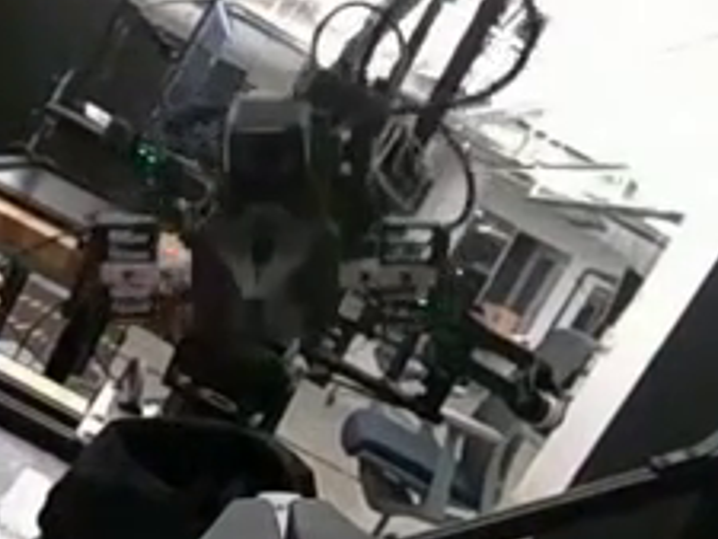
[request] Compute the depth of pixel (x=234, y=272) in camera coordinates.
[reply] 0.493 meters
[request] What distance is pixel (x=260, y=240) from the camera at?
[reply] 0.512 meters
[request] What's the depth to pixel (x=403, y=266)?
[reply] 0.539 meters
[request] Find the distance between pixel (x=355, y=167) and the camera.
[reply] 0.597 meters
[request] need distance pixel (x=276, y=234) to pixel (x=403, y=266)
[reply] 0.069 meters
